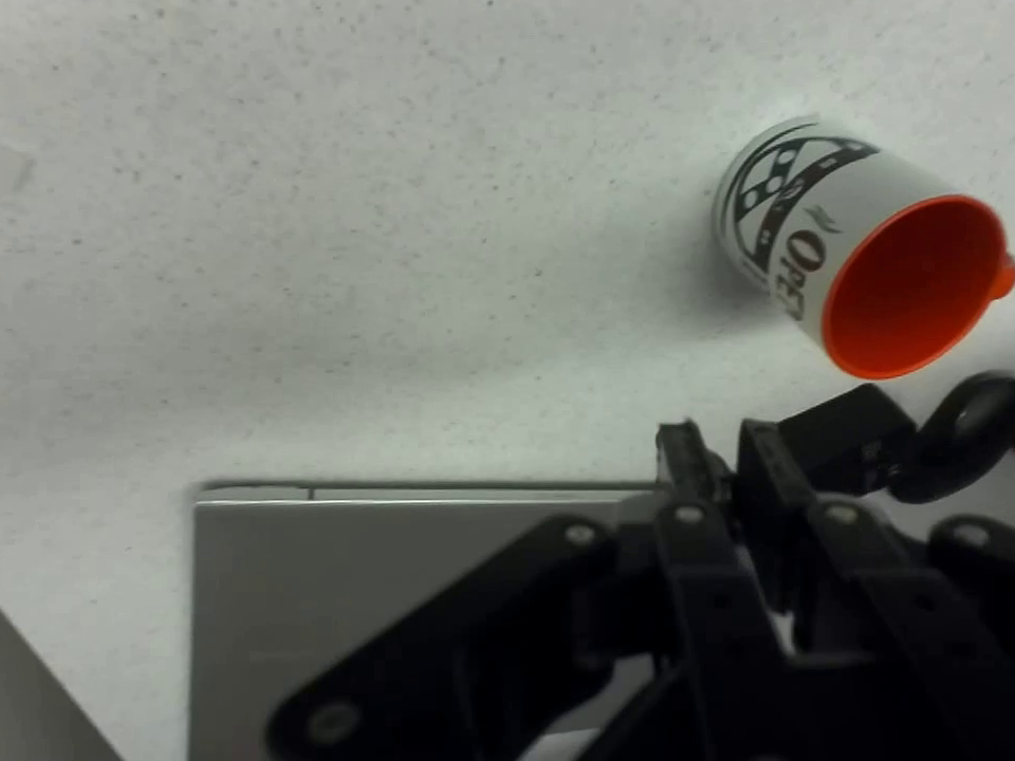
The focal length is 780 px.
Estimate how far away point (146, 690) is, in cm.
44.0
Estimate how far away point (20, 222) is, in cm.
28.1
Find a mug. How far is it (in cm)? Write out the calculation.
Pixel: (921, 276)
Opposite edges: (760, 135), (963, 336)
Size in pixels = sqrt((963 - 760)**2 + (336 - 135)**2) = 286 px
Physical size ~ 12.4 cm
Depth = focal length * physical size / size in pixels = 780 * 12.4 / 286 = 33.8 cm
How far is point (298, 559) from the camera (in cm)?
40.5
